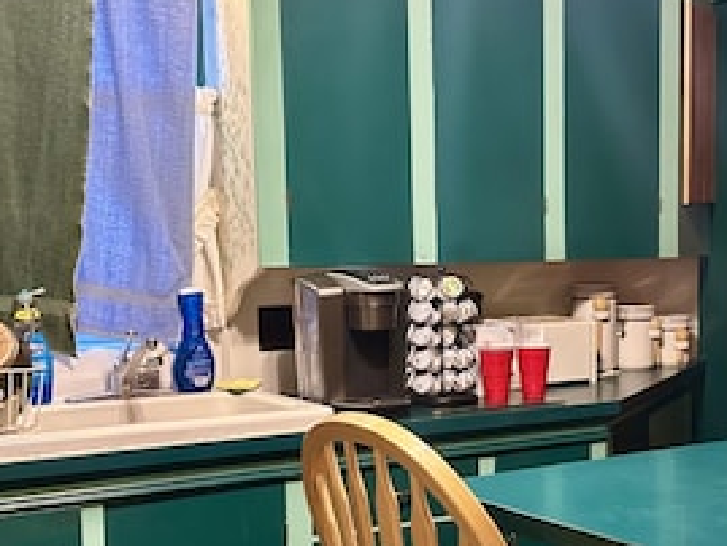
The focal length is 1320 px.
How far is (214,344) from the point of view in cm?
313

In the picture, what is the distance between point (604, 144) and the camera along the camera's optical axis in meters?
3.38

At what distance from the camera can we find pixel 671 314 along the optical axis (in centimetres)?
376

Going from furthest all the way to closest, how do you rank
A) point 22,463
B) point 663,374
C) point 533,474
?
point 663,374
point 22,463
point 533,474

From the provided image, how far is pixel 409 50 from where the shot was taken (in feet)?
10.1

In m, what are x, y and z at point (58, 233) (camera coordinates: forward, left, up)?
(2.90, 0.65, 0.08)

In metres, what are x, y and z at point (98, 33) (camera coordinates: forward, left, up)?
(2.95, 0.57, 0.51)

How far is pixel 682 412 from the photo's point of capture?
3739mm

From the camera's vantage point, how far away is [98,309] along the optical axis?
2985 mm

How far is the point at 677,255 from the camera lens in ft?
11.7

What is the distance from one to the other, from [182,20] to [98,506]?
1.17 metres

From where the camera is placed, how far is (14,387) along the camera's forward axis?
2510 mm

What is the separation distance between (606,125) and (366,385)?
1004 millimetres

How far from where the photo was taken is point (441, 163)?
3.13 m

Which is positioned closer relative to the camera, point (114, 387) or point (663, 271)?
point (114, 387)

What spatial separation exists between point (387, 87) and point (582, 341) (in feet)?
2.66

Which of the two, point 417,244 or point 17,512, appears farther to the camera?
point 417,244

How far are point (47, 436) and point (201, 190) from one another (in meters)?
0.87

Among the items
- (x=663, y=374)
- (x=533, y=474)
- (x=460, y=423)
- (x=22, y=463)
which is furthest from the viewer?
(x=663, y=374)

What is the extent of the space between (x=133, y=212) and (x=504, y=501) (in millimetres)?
1516

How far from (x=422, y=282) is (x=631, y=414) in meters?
0.59

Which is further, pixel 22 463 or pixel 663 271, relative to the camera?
pixel 663 271

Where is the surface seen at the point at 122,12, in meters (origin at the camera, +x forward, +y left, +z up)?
(2.96, 0.52, 0.56)
